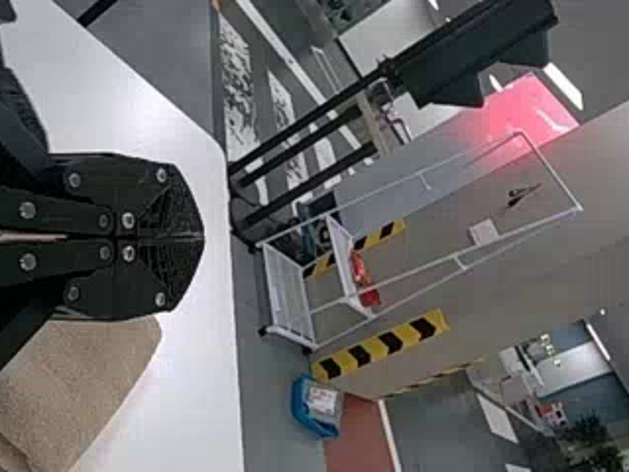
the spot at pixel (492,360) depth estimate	630 cm
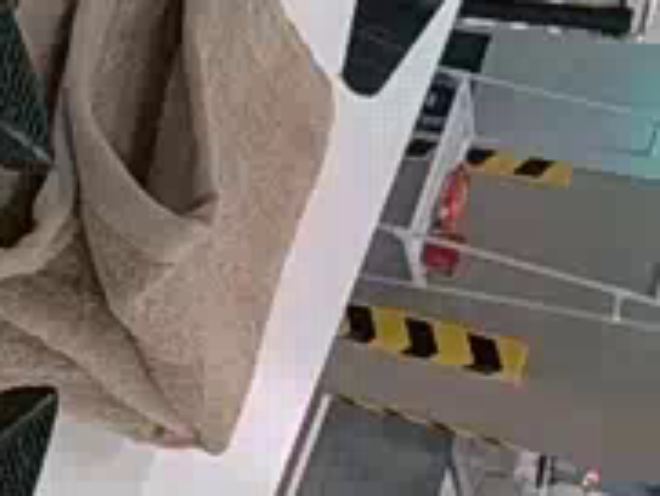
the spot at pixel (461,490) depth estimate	766 cm
